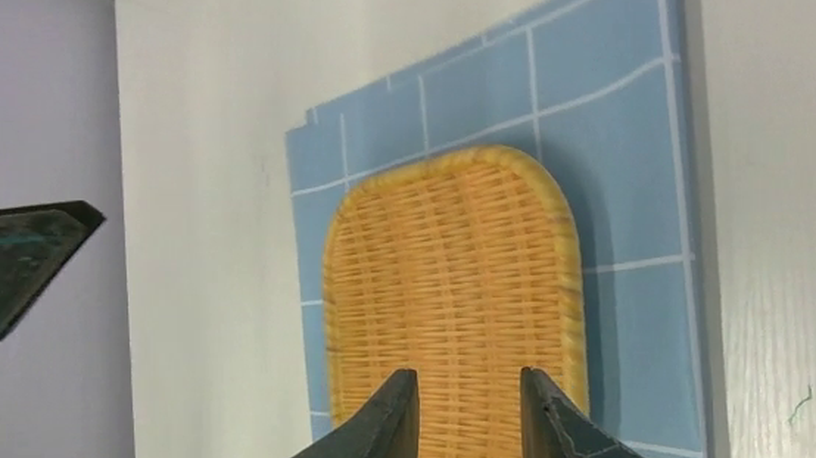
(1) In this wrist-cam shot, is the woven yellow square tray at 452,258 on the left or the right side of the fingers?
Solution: Left.
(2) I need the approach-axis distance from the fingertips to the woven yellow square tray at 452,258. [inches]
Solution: 6.4 inches.
